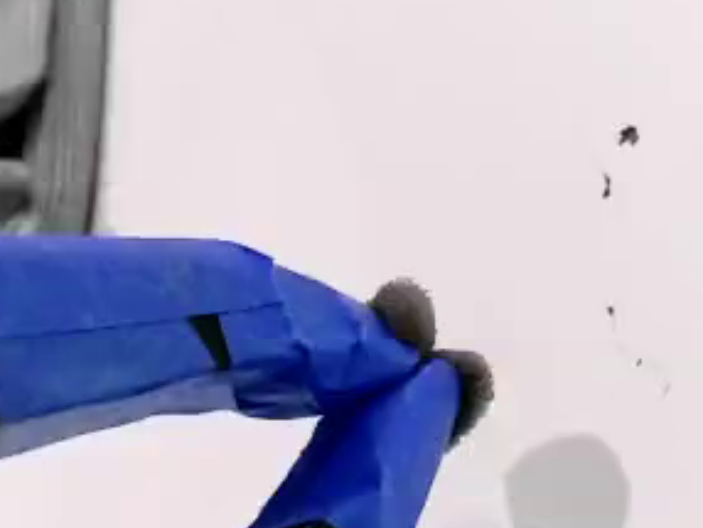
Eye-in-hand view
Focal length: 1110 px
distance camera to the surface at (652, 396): 15.2 centimeters
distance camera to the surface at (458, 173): 20.2 centimeters
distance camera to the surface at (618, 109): 17.6 centimeters
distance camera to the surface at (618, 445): 15.4 centimeters
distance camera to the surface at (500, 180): 19.2 centimeters
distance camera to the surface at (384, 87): 22.9 centimeters
